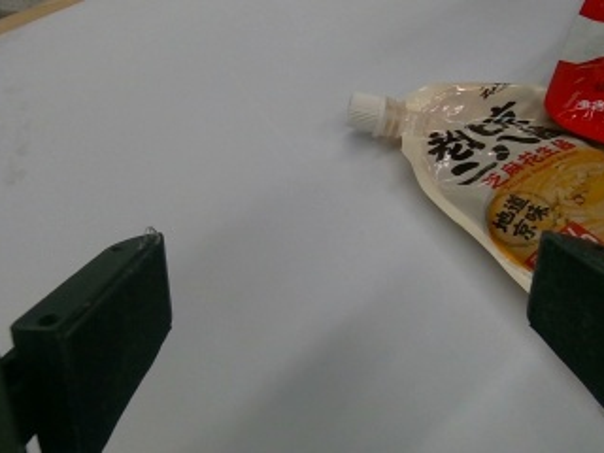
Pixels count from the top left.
Next: depth of the pouch at [516, 189] minus depth of the surface at [569, 259]. 84 mm
Next: depth of the surface at [142, 53] minus depth of the surface at [138, 119]. 44 mm
Next: depth of the surface at [85, 151] minus depth of the surface at [319, 297]. 70 mm
